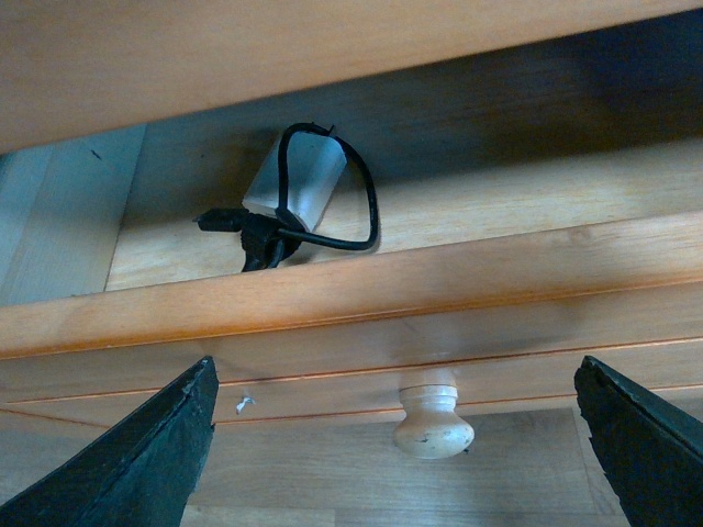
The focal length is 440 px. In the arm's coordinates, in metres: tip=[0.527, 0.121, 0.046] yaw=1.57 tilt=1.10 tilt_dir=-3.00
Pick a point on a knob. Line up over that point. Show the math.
Knob: at (432, 421)
Spot straight below the gripper: (387, 366)
Offset right in the picture ~ 0.006 m
Offset up in the picture ~ -0.005 m
Picture right, in the arm's axes = (cos(yaw), sin(yaw)) = (cos(1.57), sin(1.57)) = (0.001, 1.000)
Picture up, in the arm's axes = (-sin(yaw), cos(yaw)) = (-1.000, 0.001)
Move = offset right * picture right + offset up * picture up = 0.006 * (0.001, 1.000) + (-0.005) * (-1.000, 0.001) = (0.005, 0.006) m
Target = tip + move = (0.527, 0.121) + (0.005, 0.006) = (0.532, 0.127) m
Length of the move = sqrt(0.005**2 + 0.006**2) = 0.008 m
Lined up already (within 0.02 m)? 0.008 < 0.02, so yes
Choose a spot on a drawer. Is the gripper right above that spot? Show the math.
Drawer: at (330, 295)
Spot straight below the gripper: (387, 366)
Offset right in the picture ~ -0.007 m
Offset up in the picture ~ 0.007 m
Picture right, in the arm's axes = (cos(yaw), sin(yaw)) = (cos(1.57), sin(1.57)) = (0.001, 1.000)
Picture up, in the arm's axes = (-sin(yaw), cos(yaw)) = (-1.000, 0.001)
Move = offset right * picture right + offset up * picture up = -0.007 * (0.001, 1.000) + 0.007 * (-1.000, 0.001) = (-0.007, -0.007) m
Target = tip + move = (0.527, 0.121) + (-0.007, -0.007) = (0.520, 0.114) m
Length of the move = sqrt((-0.007)**2 + (-0.007)**2) = 0.010 m
Lined up (within 0.02 m)? 0.010 < 0.02, so yes
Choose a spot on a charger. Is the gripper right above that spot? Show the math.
Charger: at (296, 187)
Spot straight below the gripper: (387, 366)
Offset right in the picture ~ -0.051 m
Offset up in the picture ~ 0.110 m
Picture right, in the arm's axes = (cos(yaw), sin(yaw)) = (cos(1.57), sin(1.57)) = (0.001, 1.000)
Picture up, in the arm's axes = (-sin(yaw), cos(yaw)) = (-1.000, 0.001)
Move = offset right * picture right + offset up * picture up = -0.051 * (0.001, 1.000) + 0.110 * (-1.000, 0.001) = (-0.110, -0.051) m
Target = tip + move = (0.527, 0.121) + (-0.110, -0.051) = (0.417, 0.070) m
Length of the move = sqrt((-0.110)**2 + (-0.051)**2) = 0.121 m
Lined up (within 0.02 m)? 0.121 >= 0.02, so no
